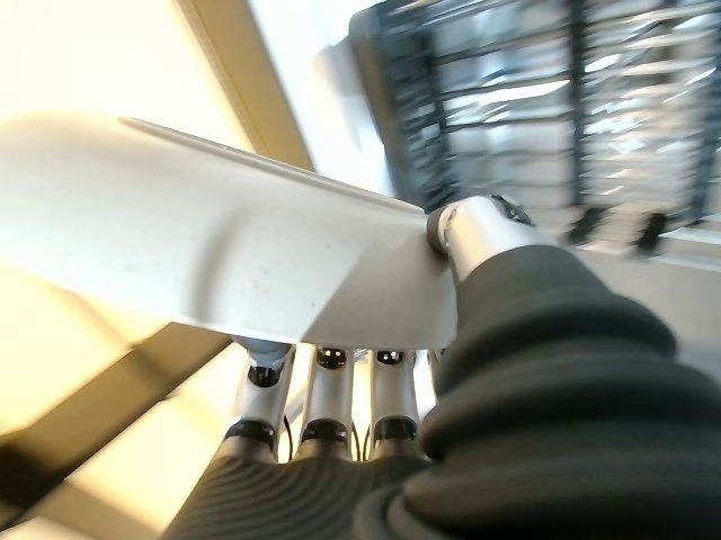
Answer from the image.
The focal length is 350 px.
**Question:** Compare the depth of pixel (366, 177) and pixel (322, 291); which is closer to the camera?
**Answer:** pixel (322, 291)

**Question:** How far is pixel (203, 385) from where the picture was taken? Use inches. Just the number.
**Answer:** 15.0

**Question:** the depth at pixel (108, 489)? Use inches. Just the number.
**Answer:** 13.5

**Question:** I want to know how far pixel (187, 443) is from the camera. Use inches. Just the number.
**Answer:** 15.2

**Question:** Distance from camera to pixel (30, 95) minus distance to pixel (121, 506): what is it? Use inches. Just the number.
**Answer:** -4.8

